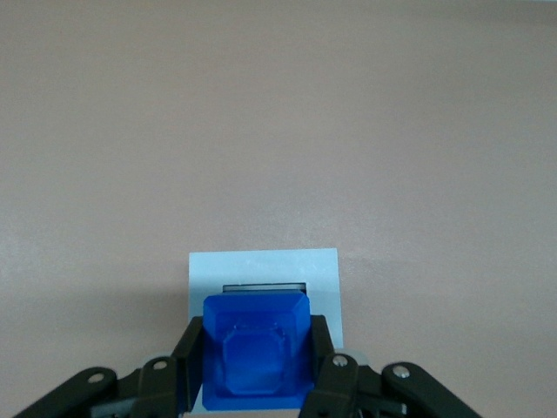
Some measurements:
From the camera, how far is the surface at column 372, row 246?
Answer: Its depth is about 29.1 centimeters.
Could you tell me how far apart the surface at column 443, row 253 and the surface at column 372, row 246 really are?
Answer: I'd say 6.4 centimeters.
What's the camera depth reading for the surface at column 443, row 253?
Answer: It's 29.3 centimeters away.
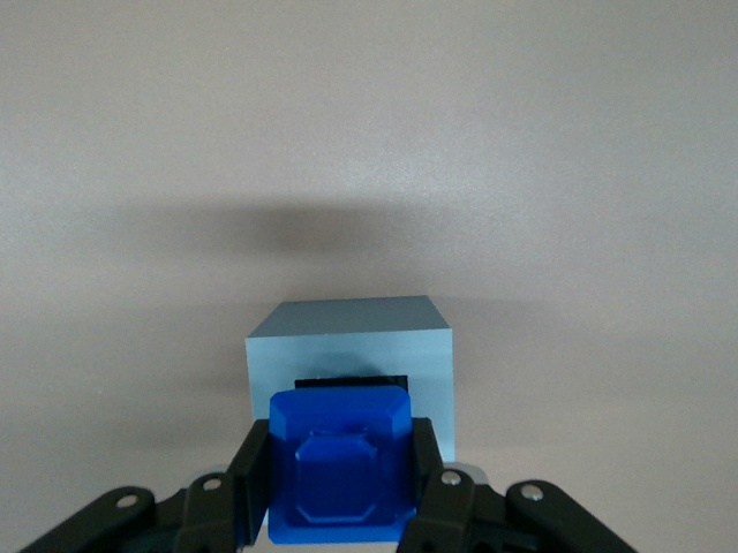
From the camera, how far is the surface at column 290, row 297?
Answer: Its depth is about 27.3 centimeters.
Could you tell me how far apart the surface at column 290, row 297 and the surface at column 281, row 411 really are?
Answer: I'd say 14.0 centimeters.
What's the camera depth reading for the surface at column 610, row 39?
Answer: It's 25.5 centimeters away.
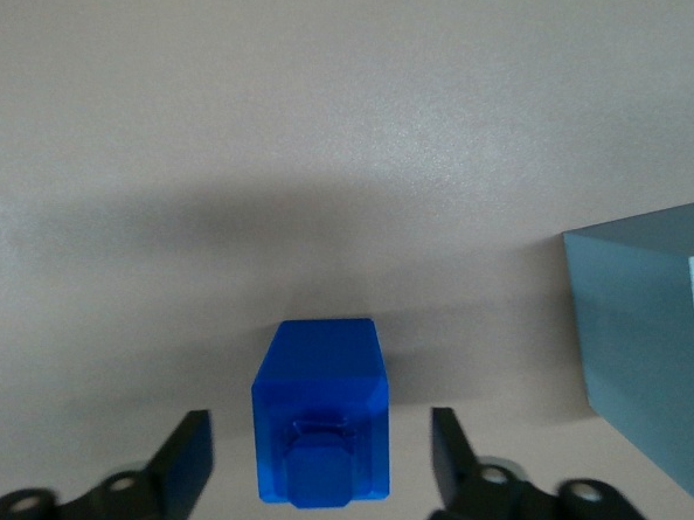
From the camera, how far is the surface at column 240, row 46?
Answer: Its depth is about 19.7 centimeters.
Could you tell me how far apart the surface at column 576, row 237 and the surface at column 303, row 313 really are?
Answer: I'd say 13.0 centimeters.
What's the camera depth reading for the surface at column 653, row 459?
Answer: It's 17.2 centimeters away.
